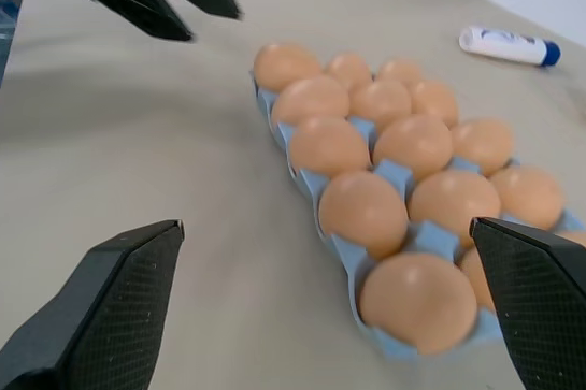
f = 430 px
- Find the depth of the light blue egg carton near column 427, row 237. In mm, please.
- Maybe 199 millimeters.
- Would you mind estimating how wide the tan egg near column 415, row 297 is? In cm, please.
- About 4.4 centimeters across.
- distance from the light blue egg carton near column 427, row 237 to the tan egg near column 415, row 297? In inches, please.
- About 1.6 inches apart.
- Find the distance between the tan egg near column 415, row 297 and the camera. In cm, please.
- 16.5 centimeters or so.
